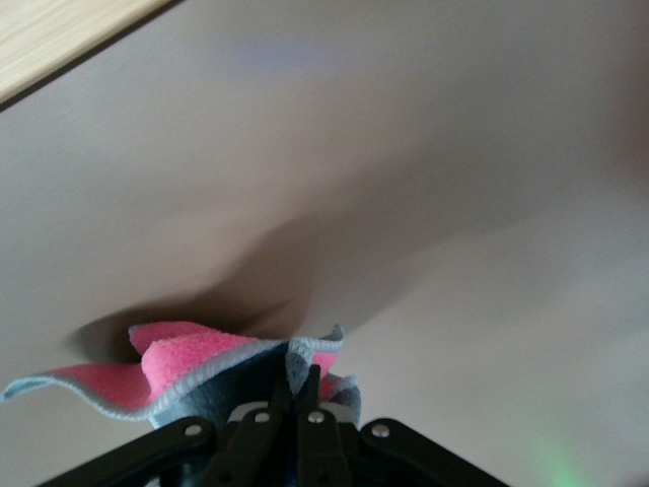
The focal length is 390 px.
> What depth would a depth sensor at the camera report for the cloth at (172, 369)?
About 15.5cm.
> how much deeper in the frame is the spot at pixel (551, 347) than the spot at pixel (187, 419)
Roughly 18.2cm.
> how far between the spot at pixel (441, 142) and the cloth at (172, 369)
Close to 16.4cm.
